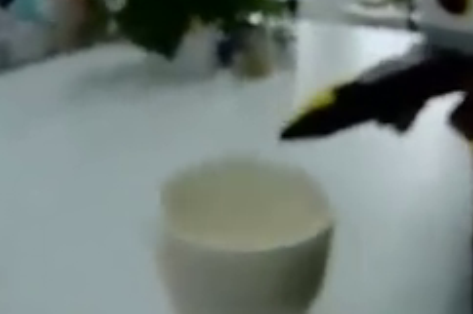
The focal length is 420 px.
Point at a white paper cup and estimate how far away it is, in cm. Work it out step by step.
Pixel: (249, 223)
Opposite edges: (161, 271), (321, 282)
Size in the image = √((321 − 161)² + (282 − 271)²) = 160 px
True size ≈ 6.3 cm
Distance from the camera = focal length × true size ÷ size in the image = 420 × 6.3 ÷ 160 = 16.5 cm
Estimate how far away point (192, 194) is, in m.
0.18
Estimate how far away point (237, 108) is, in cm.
64.8
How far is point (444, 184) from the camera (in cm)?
40.1
